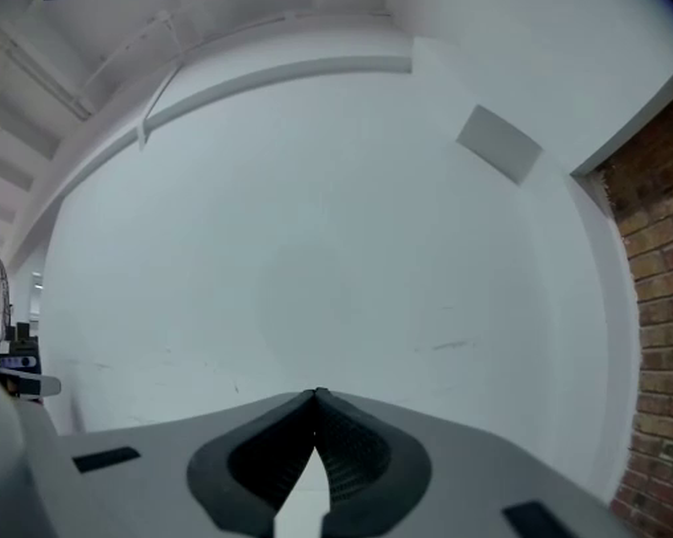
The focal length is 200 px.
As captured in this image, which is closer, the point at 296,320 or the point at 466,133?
the point at 296,320

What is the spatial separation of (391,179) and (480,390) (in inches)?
20.42

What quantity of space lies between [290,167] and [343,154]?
0.144 m

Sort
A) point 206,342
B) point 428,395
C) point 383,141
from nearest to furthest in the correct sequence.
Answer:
point 428,395
point 206,342
point 383,141

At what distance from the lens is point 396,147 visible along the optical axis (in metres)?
0.508

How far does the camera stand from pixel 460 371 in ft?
1.131

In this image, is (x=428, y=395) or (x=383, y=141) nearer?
(x=428, y=395)

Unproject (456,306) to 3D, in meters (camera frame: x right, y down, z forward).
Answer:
(0.252, 0.074, 0.384)

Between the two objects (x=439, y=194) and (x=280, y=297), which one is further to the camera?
(x=439, y=194)

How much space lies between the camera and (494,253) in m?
0.416

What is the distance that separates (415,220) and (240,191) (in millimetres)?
442

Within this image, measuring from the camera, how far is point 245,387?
0.347 m

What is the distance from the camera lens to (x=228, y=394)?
342 millimetres

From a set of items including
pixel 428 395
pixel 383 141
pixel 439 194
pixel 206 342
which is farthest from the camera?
pixel 383 141

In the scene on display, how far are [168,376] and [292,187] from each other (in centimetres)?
56.7

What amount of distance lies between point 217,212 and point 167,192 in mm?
253

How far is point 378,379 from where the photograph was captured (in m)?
0.348

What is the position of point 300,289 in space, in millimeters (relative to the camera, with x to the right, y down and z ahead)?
(-75, 42, 404)

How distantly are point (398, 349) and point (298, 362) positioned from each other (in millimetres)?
198

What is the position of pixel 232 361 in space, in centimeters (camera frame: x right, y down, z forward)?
(-22.1, 19.4, 36.4)

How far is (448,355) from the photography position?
35.6 centimetres

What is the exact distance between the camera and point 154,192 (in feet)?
1.672

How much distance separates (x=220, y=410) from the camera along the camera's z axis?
328 millimetres
